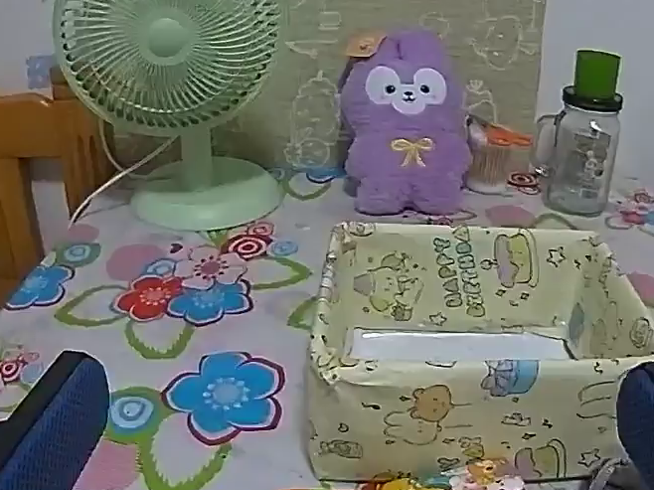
- After the wrist spins the camera half a turn around its viewing axis, where would the green lid be relative to the purple plush toy: right or left?
- Left.
- Suppose a toss meant for the green desk fan hit the purple plush toy instead. Did it go wide to the left or right of the target, as seen by the camera?
- Right.
- To carry something from the green lid over to the green desk fan, which direction in the camera image does the arm travel, right or left?
- Left.
